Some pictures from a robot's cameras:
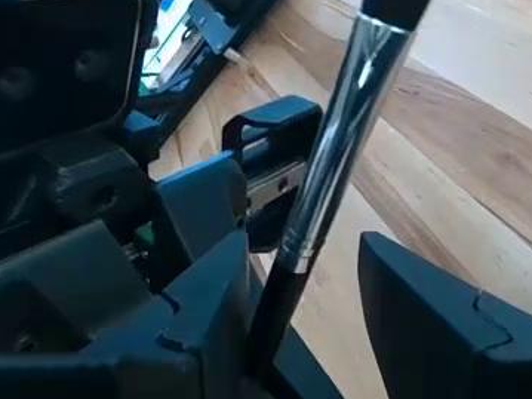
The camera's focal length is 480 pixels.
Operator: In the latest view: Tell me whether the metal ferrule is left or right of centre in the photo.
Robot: right
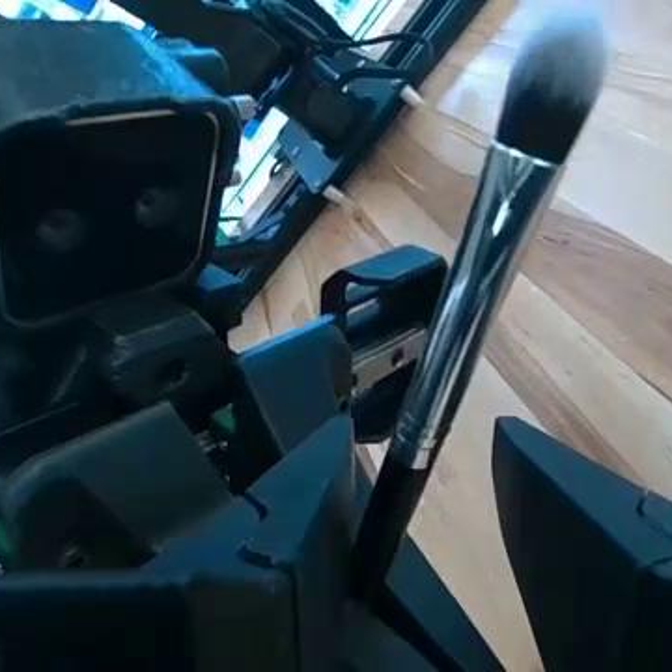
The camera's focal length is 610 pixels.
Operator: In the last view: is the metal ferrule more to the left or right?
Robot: right
